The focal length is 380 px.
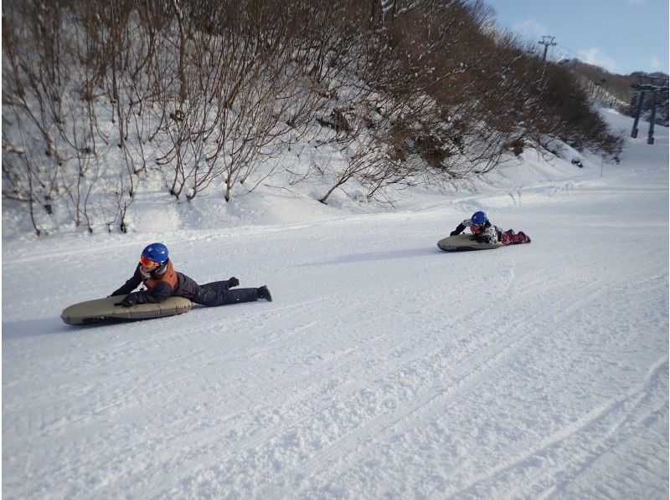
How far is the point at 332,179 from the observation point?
13250 mm

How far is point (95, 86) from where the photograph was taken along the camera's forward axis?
31.8 feet

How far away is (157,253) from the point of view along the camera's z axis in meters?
4.20

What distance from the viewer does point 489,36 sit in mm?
24859

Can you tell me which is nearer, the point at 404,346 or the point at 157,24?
the point at 404,346

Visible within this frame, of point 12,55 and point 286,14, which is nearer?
point 12,55

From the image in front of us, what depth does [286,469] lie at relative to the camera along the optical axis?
225 cm

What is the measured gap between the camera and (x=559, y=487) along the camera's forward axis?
6.90 ft

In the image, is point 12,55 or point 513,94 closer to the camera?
point 12,55

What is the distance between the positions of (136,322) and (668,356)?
527 centimetres

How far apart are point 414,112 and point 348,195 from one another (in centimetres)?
539

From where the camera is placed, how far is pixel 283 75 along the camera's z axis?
12797 mm

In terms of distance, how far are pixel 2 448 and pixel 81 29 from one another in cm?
1004

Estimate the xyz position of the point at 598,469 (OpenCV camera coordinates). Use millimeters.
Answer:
(1537, 1283, 2199)

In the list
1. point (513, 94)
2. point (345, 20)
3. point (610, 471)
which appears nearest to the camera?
point (610, 471)

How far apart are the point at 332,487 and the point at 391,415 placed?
683 millimetres

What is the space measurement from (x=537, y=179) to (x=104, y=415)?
2265 centimetres

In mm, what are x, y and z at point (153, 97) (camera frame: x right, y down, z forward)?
(-4859, -4096, 10102)

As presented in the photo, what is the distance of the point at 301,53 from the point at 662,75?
46646 mm

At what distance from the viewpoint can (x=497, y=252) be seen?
7.21 meters

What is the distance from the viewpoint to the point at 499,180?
19.0 metres

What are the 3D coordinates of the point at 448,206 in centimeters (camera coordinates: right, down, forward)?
(384, -146, 1277)

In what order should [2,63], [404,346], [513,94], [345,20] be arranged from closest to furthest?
[404,346]
[2,63]
[345,20]
[513,94]
